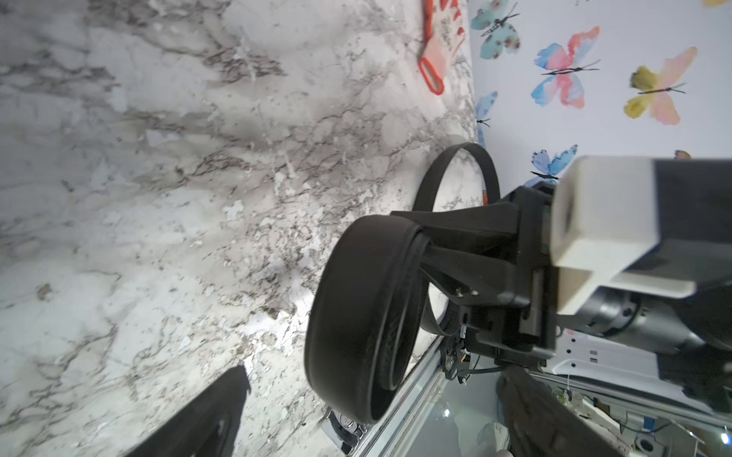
In the approach direction, what's the distance between the fingertips and the arched black belt seen at column 370, row 310? Answer in m. A rough figure will do. Format: JSON
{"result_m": 0.02}
